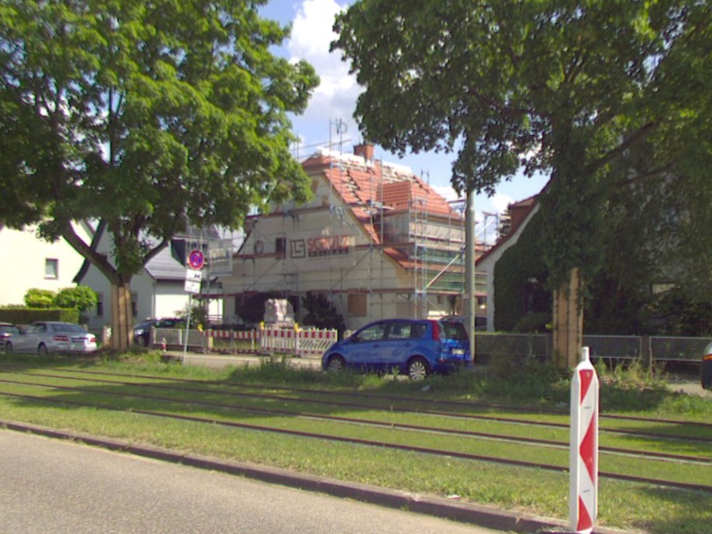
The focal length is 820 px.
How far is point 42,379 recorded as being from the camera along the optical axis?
21.2m

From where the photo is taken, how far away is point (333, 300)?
3968cm

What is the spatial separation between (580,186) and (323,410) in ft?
23.2

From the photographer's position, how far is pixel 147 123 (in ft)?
81.7

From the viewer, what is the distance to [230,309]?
45.2 meters

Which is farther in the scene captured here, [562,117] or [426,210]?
[426,210]

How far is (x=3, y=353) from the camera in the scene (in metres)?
33.1

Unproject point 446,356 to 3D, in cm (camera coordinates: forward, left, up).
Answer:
(1869, -211, -201)

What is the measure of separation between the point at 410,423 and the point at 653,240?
14635mm

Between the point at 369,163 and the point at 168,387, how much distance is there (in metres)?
28.0

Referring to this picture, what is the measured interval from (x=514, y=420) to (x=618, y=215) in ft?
40.3

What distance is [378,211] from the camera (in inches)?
1557

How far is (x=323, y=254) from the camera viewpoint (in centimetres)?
3922

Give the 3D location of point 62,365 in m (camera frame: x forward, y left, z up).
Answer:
(26.32, 9.39, -3.09)

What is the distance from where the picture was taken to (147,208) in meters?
24.2

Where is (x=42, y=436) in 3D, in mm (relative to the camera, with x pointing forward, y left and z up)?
(10336, 3950, -2081)

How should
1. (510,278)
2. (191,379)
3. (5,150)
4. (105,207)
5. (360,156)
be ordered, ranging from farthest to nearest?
(360,156), (510,278), (5,150), (105,207), (191,379)

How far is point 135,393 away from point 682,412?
1063 centimetres

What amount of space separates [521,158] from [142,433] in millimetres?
14221

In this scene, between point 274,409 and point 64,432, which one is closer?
point 64,432

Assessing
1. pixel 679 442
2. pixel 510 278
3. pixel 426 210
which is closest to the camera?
pixel 679 442

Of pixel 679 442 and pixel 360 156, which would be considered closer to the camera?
pixel 679 442

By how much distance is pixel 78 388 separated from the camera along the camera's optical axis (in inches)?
740
